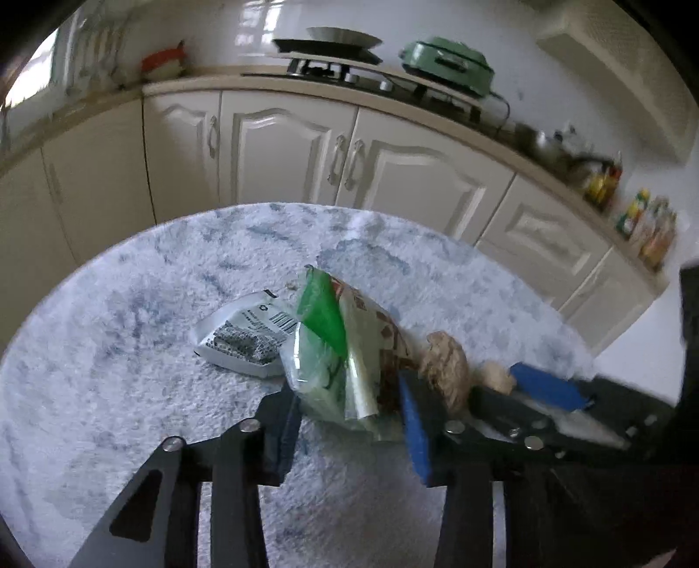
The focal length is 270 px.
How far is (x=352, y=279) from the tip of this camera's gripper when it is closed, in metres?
0.075

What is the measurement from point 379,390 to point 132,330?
133 millimetres

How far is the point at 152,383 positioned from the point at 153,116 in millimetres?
984

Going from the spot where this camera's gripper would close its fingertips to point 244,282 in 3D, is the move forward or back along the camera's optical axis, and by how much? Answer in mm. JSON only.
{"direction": "forward", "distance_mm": 30}

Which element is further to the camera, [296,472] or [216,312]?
[216,312]

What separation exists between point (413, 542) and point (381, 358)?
87mm

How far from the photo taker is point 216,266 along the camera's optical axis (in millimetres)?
162

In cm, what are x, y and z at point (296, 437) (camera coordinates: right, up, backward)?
(-1.9, -4.5, -9.0)

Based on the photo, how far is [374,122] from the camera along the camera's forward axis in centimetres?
52.6

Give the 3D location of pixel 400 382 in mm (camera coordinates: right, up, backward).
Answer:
(20, -30, -110)

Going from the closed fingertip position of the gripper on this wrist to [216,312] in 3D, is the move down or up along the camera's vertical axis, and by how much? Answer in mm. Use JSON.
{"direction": "up", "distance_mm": 33}

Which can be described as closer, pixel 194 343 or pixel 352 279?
pixel 194 343

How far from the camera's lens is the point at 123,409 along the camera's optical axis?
92 mm

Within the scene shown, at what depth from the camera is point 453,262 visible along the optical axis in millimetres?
228

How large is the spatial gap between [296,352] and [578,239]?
806 mm

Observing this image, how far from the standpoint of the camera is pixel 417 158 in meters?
0.566

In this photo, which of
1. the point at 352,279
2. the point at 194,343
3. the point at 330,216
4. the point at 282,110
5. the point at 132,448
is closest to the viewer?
the point at 132,448

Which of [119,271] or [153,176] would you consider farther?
[153,176]

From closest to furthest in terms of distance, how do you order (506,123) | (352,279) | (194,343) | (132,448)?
(132,448)
(194,343)
(352,279)
(506,123)

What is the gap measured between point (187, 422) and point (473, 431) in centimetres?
11.4

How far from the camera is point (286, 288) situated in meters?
0.165

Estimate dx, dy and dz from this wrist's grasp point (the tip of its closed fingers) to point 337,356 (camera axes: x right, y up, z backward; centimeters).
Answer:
(-0.5, 1.7, 2.8)

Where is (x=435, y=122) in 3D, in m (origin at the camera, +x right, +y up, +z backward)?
(0.182, 0.404, -0.490)

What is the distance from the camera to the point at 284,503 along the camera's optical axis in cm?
9.0

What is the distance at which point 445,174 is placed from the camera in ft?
1.877

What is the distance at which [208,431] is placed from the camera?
3.99 inches

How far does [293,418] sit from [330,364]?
24mm
